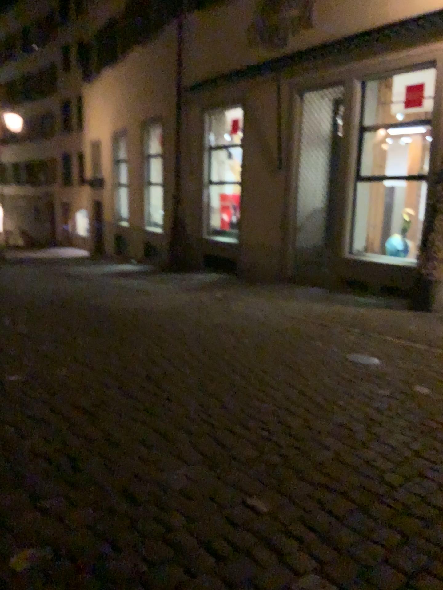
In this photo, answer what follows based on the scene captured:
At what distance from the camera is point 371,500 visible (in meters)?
2.41

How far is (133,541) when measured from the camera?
1998mm

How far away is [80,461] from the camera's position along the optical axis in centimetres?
261

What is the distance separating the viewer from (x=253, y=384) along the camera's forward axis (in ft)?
13.1

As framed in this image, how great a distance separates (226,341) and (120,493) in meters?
2.63

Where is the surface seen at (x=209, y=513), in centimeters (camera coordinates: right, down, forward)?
(-5, 101, 222)

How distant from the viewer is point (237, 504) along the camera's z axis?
2.30 m

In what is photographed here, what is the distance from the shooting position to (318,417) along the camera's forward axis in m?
3.41

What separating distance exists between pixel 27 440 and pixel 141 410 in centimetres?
75

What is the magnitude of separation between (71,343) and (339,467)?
276 centimetres

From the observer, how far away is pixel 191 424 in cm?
317

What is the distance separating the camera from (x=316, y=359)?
15.1ft

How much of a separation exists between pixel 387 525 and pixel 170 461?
1114 millimetres

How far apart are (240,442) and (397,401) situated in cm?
155

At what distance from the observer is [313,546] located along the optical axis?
204cm

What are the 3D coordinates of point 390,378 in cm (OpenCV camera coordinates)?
(148, 78, 432)

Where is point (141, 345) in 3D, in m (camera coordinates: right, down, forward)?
(-0.74, 0.53, 4.62)
